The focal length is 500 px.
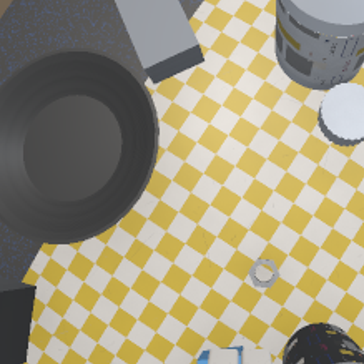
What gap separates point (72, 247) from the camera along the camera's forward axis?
37.3 cm

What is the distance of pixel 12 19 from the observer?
41.0 centimetres

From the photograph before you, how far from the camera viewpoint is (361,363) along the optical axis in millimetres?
207

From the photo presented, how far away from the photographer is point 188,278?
13.98 inches

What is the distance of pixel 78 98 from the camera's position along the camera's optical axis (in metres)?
0.38

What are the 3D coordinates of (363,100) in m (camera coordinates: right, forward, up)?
(0.124, 0.328, 0.058)

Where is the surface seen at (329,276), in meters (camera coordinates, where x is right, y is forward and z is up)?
(0.104, 0.338, -0.066)

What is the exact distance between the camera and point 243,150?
0.36 meters

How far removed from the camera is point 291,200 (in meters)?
0.35

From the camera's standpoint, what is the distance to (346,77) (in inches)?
13.20

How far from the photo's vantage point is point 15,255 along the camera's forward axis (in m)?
0.38
